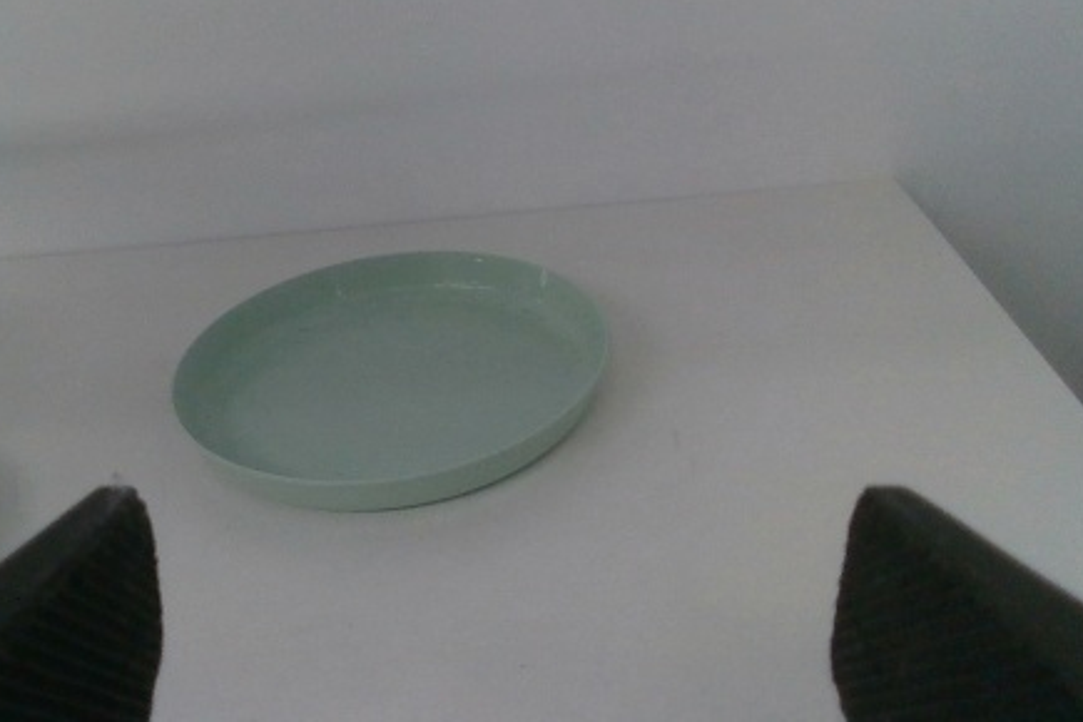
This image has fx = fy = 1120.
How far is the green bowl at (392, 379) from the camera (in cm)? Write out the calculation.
Physical size ≈ 17.8 cm
Opposite edges: (176, 406), (606, 358)
Size in pixels = sqrt((606 - 176)^2 + (406 - 358)^2) = 433 px
Depth = focal length * physical size / size in pixels = 1120 * 17.8 / 433 = 46.0 cm
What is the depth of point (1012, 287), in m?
0.65
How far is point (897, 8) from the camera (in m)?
0.58
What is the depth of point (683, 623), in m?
0.34
